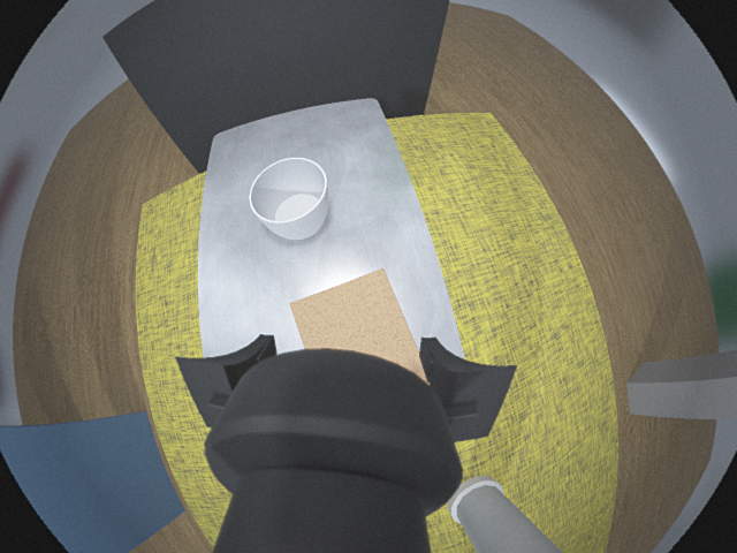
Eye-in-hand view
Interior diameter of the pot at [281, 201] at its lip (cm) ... 10
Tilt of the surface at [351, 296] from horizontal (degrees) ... 0
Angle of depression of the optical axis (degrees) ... 74
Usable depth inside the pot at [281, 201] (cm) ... 8
